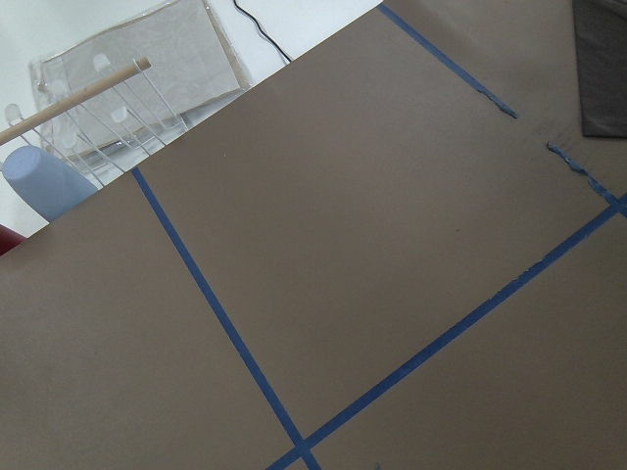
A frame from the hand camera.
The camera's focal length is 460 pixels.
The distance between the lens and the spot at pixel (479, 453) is 406 millimetres.
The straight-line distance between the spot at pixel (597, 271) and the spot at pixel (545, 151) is 144 millimetres.
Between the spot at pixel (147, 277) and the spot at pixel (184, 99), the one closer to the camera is the spot at pixel (147, 277).
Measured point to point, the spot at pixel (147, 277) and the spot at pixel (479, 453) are 392 millimetres apart.
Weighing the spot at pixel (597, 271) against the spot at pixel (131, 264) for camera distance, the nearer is the spot at pixel (597, 271).
